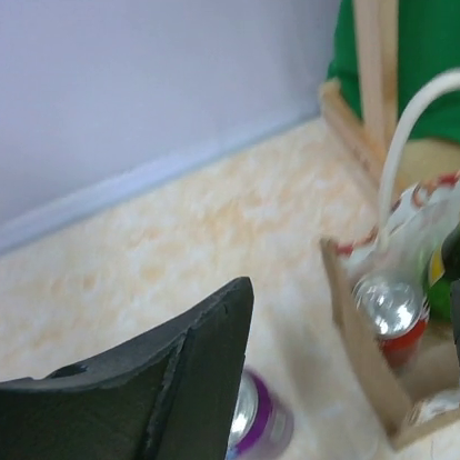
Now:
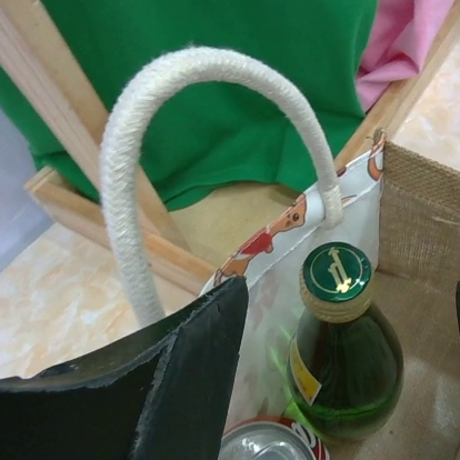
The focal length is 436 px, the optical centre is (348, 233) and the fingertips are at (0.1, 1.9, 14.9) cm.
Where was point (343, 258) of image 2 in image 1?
out of view
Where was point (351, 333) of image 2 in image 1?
out of view
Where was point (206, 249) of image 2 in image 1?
[406, 175]
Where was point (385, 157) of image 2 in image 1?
out of view
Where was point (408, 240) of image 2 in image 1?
out of view
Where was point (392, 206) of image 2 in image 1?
out of view
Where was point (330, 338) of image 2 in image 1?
out of view
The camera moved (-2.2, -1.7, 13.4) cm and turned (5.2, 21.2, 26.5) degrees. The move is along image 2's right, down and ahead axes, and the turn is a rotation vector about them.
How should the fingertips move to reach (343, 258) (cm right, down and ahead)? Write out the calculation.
In image 1: out of view, so can't triangulate
Depth ≈ 15.7 cm
Right of the camera = (x - centre x) * depth / focal length = (343 - 348) * 15.7 / 436 = -0.2 cm
Down from the camera = (y - centre y) * depth / focal length = (258 - 233) * 15.7 / 436 = 0.9 cm
From the fingertips = (right, down, depth) - fingertips = (-0.2, 0.9, 15.7) - (0.1, 1.9, 14.9) = (-0.3, -1.0, 0.8) cm
Would the fingertips close on that exact spot? maybe
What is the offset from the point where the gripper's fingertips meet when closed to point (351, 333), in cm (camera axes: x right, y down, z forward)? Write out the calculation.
In image 1: out of view, so can't triangulate
Depth ≈ 18.7 cm
Right of the camera = (x - centre x) * depth / focal length = (351 - 348) * 18.7 / 436 = 0.1 cm
Down from the camera = (y - centre y) * depth / focal length = (333 - 233) * 18.7 / 436 = 4.3 cm
From the fingertips = (right, down, depth) - fingertips = (0.1, 4.3, 18.7) - (0.1, 1.9, 14.9) = (0.0, 2.4, 3.8) cm
Would the fingertips close on that exact spot? no
